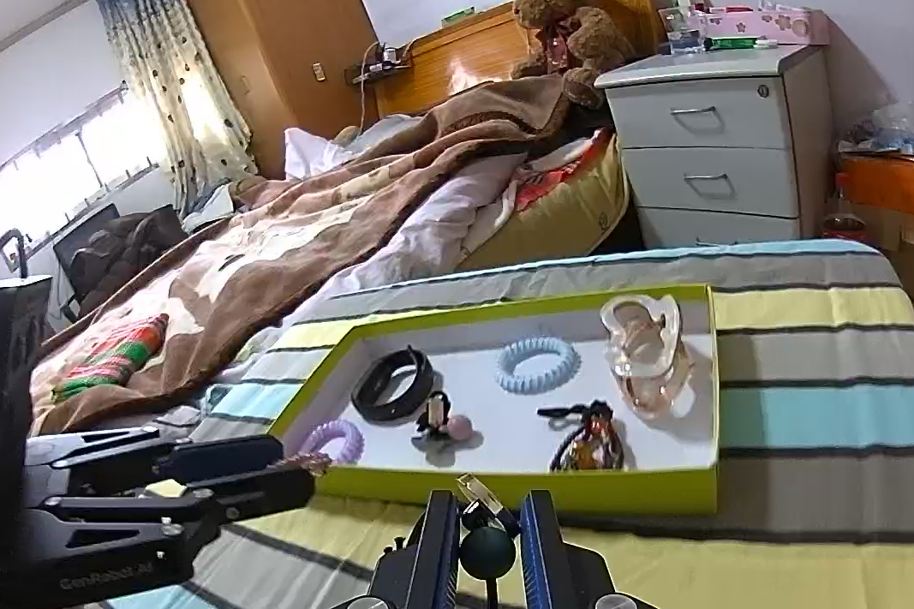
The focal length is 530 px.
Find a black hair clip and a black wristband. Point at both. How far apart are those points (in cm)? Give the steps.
Black hair clip: at (590, 448), depth ≈ 25.9 cm
Black wristband: at (367, 393), depth ≈ 37.0 cm
Offset across the image ≈ 13.9 cm
Depth offset = 37.0 - 25.9 = 11.1 cm
Distance = √(offset across the image² + depth offset²) = √(13.9² + 11.1²) = 17.8 cm
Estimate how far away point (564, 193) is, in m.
1.029
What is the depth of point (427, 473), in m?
0.257
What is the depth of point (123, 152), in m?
2.175
